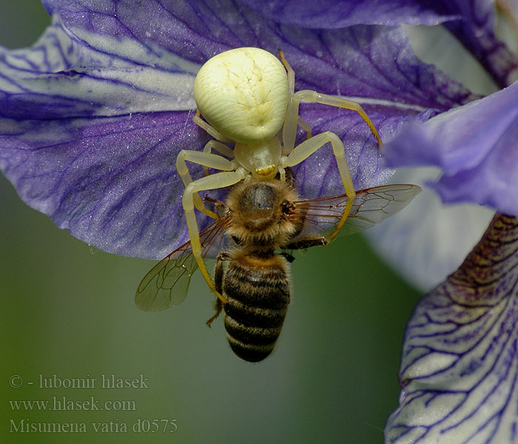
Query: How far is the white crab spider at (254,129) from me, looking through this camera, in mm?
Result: It's 84 millimeters away.
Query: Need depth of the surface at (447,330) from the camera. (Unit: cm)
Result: It's 9.3 centimeters away.
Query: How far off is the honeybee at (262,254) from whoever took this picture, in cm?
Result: It's roughly 8.7 centimeters from the lens.
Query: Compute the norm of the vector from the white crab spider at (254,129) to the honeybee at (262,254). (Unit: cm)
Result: My estimate is 0.9 centimeters.
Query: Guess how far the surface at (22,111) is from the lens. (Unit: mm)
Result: The camera is 83 millimeters from the surface at (22,111).
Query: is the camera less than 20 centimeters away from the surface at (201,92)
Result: Yes
